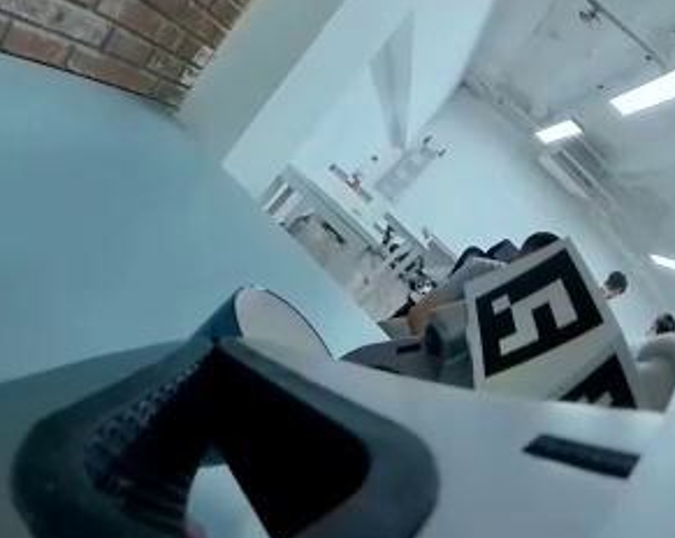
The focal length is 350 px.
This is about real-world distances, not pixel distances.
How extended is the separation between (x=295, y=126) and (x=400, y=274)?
393.6 centimetres

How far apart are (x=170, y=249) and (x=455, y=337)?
303 millimetres

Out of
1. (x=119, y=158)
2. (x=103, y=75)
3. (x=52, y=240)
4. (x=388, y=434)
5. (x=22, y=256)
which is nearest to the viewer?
(x=388, y=434)

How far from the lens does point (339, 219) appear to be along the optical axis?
1.308 meters

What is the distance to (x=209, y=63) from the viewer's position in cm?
68.3

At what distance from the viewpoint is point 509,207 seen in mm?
5752

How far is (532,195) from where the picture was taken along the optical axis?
5664 mm

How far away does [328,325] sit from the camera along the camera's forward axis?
21.50 inches

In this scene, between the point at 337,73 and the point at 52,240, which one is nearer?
the point at 52,240

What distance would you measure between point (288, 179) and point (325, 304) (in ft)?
2.712

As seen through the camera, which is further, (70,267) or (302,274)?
(302,274)

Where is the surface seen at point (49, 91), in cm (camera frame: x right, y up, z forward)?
(-38.8, 23.3, 32.6)

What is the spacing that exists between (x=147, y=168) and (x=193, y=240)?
0.450 ft

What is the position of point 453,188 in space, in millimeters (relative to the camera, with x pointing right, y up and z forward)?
(1919, 1219, 5819)

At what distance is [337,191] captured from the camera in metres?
1.464

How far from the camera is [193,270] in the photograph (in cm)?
37.4

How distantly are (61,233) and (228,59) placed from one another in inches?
24.97

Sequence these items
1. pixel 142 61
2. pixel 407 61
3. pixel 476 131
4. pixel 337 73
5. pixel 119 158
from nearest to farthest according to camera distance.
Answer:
pixel 119 158, pixel 142 61, pixel 337 73, pixel 407 61, pixel 476 131

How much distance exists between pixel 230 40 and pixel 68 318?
73.4cm

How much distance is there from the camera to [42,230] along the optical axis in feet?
0.718

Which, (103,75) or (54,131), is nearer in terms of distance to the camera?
(54,131)

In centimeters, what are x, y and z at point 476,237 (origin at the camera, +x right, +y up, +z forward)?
(226.4, 43.6, 593.1)

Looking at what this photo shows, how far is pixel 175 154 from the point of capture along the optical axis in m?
0.539
